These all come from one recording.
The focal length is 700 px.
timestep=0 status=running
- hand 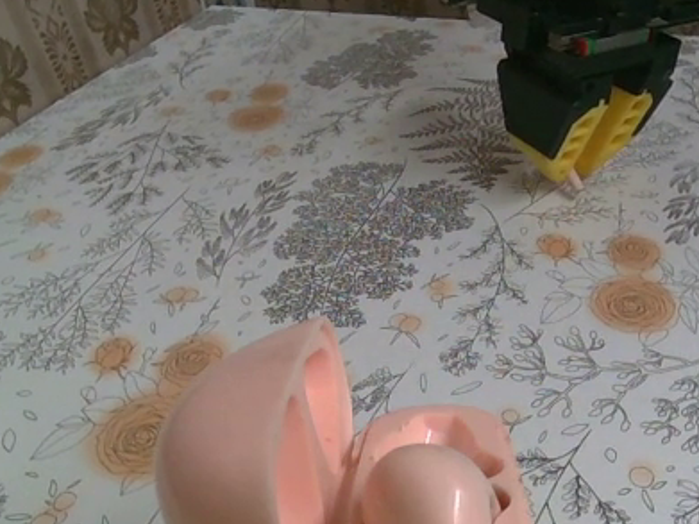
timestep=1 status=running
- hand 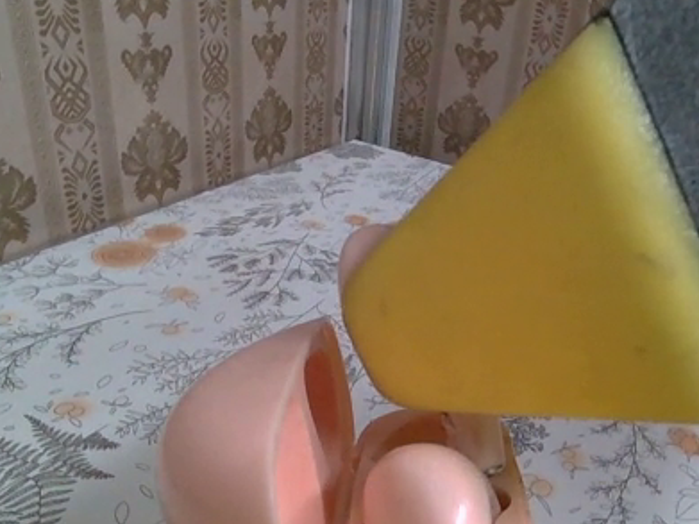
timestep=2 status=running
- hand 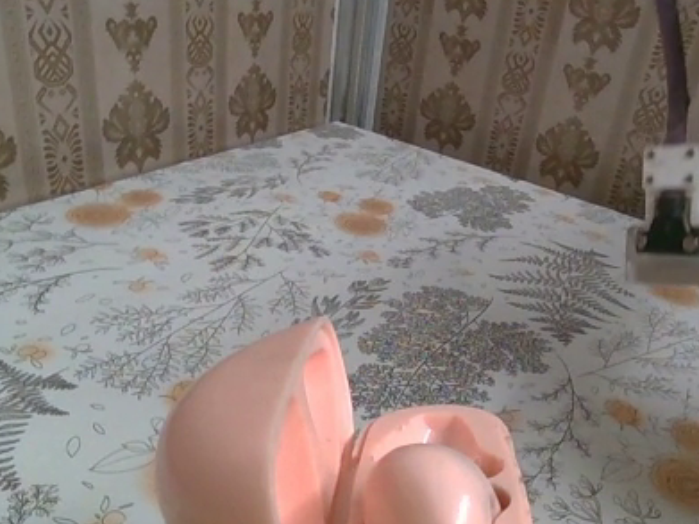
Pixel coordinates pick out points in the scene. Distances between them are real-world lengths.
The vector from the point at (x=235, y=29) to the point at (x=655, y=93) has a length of 393 mm.
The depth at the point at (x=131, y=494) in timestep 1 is 285 mm.
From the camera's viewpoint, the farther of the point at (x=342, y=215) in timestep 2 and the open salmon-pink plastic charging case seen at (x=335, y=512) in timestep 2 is the point at (x=342, y=215) in timestep 2.
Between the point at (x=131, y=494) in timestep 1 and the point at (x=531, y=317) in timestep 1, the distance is 263 mm.
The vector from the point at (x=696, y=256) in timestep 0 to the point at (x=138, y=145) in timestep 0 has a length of 365 mm.
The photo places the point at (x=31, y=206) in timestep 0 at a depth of 451 mm.
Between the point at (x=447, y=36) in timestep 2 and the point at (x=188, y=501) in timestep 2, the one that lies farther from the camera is the point at (x=447, y=36) in timestep 2.
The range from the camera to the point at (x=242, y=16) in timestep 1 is 629 mm.
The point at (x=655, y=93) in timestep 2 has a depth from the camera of 640 mm.
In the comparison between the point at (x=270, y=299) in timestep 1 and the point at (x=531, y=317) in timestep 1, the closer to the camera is the point at (x=531, y=317) in timestep 1.
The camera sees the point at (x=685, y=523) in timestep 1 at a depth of 279 mm.
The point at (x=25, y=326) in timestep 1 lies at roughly 395 mm from the camera.
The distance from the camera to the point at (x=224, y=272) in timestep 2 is 444 mm.
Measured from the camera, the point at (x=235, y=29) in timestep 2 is 667 mm away.
